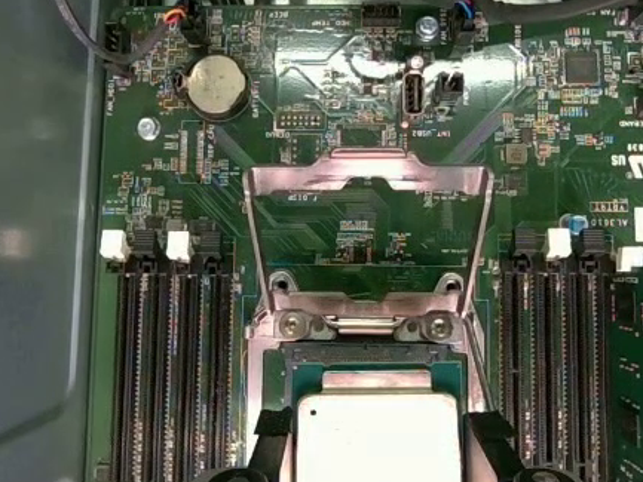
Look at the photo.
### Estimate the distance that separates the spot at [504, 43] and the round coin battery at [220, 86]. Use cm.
9.7 cm.

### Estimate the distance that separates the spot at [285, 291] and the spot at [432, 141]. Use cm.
6.9 cm.

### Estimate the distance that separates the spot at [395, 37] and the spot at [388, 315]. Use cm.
9.4 cm.

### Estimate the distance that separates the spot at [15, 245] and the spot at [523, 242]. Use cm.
14.8 cm.

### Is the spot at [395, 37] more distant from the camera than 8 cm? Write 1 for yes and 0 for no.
1

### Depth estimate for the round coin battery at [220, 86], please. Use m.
0.193 m.

